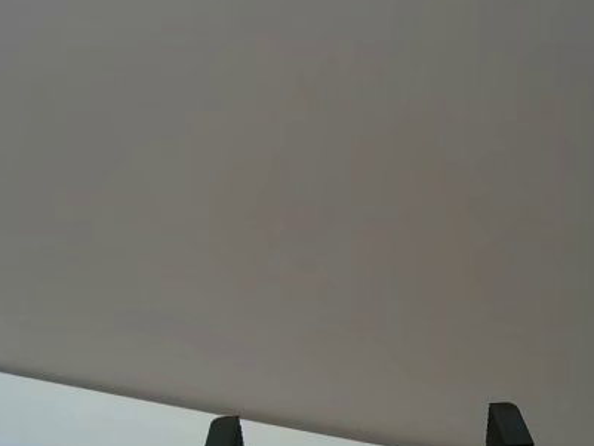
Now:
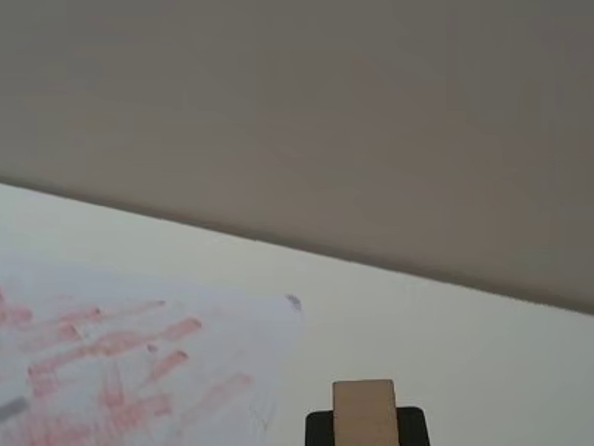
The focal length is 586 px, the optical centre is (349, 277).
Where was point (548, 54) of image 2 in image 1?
[483, 276]
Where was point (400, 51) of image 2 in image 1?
[369, 272]
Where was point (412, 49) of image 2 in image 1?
[378, 272]
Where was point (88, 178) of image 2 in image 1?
[92, 372]
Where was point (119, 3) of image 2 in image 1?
[140, 234]
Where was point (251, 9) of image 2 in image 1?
[249, 241]
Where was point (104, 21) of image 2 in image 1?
[126, 247]
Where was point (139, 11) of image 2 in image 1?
[157, 240]
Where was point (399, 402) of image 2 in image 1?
out of view
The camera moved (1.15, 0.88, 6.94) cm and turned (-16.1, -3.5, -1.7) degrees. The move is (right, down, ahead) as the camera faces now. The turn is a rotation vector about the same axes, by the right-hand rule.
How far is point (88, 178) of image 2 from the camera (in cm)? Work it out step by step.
Match in image 1: (92, 372)
Lens distortion: small
Without the rotation = (92, 372) rotated by (16.1, 3.5, 1.7) degrees = (134, 199)
Shift in x = 134 - 88 = 46 px
Pixels from centre = 134 - 349 = -215 px
Depth = (focal length * move right - pixels from centre * move ahead) / shift = (586 * 1.15 - (-215) * 6.94) / 46 = (673.9 - (-1492.1)) / 46 = 2166 / 46 = 47.1 cm
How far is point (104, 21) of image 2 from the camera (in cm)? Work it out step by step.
Match in image 1: (126, 247)
Lens distortion: small
Without the rotation = (126, 247) rotated by (16.1, 3.5, 1.7) degrees = (158, 71)
Shift in x = 158 - 104 = 54 px
Pixels from centre = 158 - 349 = -191 px
Depth = (focal length * move right - pixels from centre * move ahead) / shift = (586 * 1.15 - (-191) * 6.94) / 54 = (673.9 - (-1325.54)) / 54 = 1999.44 / 54 = 37.0 cm
